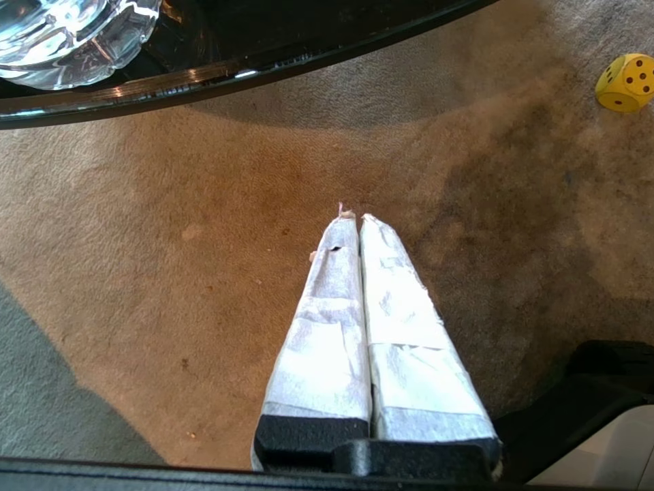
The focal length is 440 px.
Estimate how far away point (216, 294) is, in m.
0.596
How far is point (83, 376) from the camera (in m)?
0.603
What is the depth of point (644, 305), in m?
0.585
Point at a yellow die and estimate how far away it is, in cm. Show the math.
Position in the image: (631, 80)
Edges: (609, 66), (650, 99)
Size in pixels = √((650 - 609)² + (99 - 66)²) = 53 px
Actual size ≈ 6.3 cm
Depth = focal length · actual size / size in pixels = 440 · 6.3 / 53 = 52.3 cm
